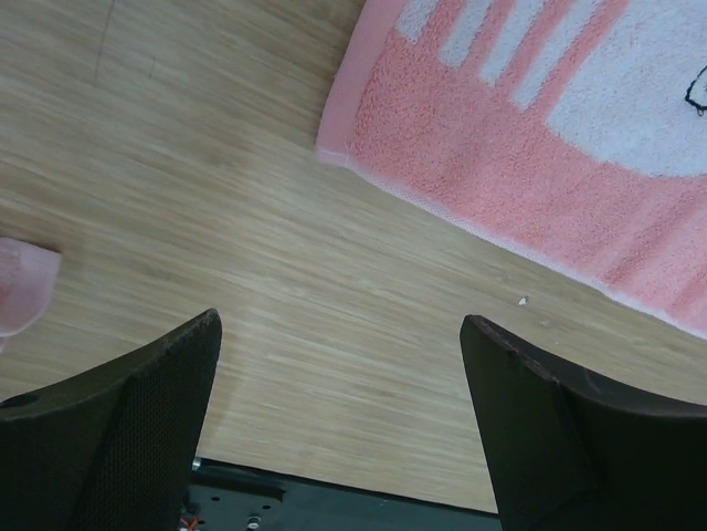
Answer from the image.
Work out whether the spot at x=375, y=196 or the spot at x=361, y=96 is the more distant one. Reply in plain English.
Between the spot at x=361, y=96 and the spot at x=375, y=196, the one that lies farther from the camera is the spot at x=375, y=196.
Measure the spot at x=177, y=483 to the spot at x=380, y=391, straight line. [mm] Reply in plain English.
Measured point to point, the spot at x=177, y=483 and the spot at x=380, y=391 are 179 mm apart.
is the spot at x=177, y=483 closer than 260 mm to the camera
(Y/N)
Y.
